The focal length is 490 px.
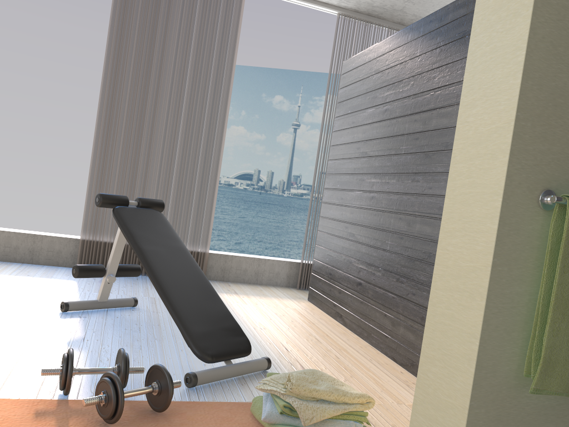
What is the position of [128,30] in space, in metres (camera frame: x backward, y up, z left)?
(-4.23, 1.57, 1.34)

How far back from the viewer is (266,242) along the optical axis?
34.6m

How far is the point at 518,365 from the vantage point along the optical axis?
3.57ft

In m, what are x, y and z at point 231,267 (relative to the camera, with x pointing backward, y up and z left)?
(-4.73, -0.52, 0.50)

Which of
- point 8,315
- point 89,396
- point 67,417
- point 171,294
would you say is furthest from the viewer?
point 8,315

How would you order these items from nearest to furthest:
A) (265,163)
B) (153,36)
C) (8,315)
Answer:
(8,315), (153,36), (265,163)

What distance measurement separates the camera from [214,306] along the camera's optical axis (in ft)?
8.36

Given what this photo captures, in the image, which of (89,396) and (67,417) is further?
(89,396)

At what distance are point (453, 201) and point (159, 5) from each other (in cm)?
387

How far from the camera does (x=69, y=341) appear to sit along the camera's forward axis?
8.18 feet

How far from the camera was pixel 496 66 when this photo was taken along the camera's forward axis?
1.12 m

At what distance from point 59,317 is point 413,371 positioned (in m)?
2.05

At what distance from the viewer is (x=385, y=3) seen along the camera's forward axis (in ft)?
14.8

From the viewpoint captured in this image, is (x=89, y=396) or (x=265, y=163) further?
(x=265, y=163)

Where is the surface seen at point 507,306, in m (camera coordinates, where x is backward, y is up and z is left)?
(-1.07, -0.20, -0.48)

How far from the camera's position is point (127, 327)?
2.85 metres

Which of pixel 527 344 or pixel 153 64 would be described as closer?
pixel 527 344

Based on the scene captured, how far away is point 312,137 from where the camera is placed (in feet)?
111

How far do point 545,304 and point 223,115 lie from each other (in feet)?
12.6

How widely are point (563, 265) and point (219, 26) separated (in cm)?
404

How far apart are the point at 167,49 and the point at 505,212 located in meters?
3.90

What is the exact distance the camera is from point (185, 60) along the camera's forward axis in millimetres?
4395

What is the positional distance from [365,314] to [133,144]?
247 centimetres
